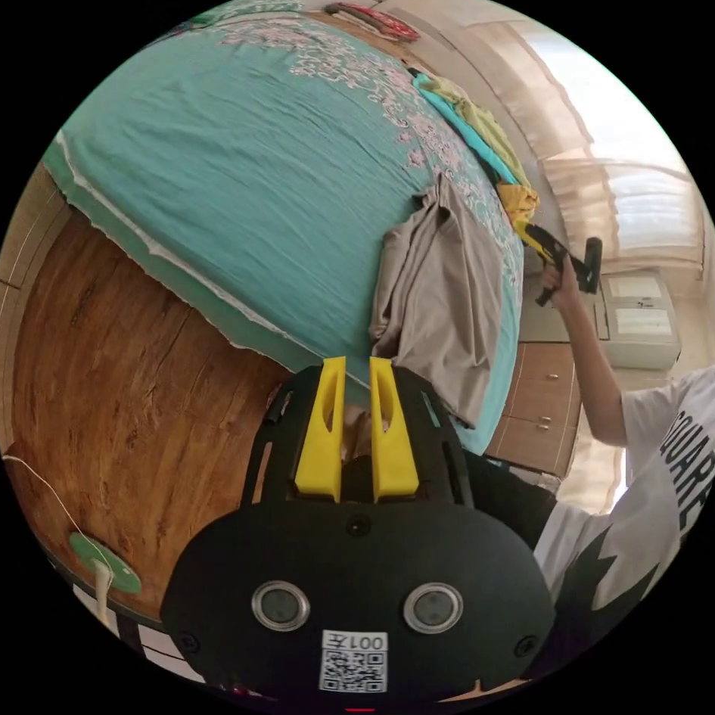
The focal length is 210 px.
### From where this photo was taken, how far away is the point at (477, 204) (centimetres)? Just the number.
47.3

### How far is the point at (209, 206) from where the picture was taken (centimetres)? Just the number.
15.5

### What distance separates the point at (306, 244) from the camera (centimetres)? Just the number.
21.3

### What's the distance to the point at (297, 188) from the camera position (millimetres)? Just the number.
205

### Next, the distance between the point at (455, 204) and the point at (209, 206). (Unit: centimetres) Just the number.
43.7

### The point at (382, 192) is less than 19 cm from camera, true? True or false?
false

